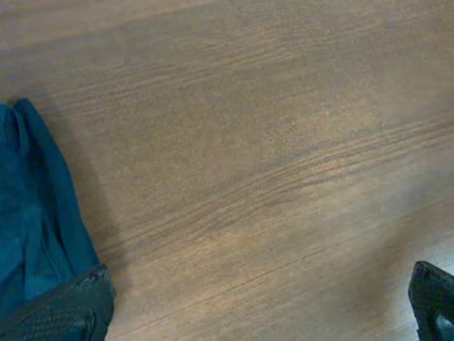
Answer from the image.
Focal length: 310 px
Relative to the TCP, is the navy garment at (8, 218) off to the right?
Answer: no
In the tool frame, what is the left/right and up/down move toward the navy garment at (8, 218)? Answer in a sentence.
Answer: Move the gripper 22.8 cm to the left and 8.5 cm down.
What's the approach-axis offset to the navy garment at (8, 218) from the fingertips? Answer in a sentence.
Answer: Measured along the approach axis, the fingertips are short of the navy garment at (8, 218) by 15.4 cm.
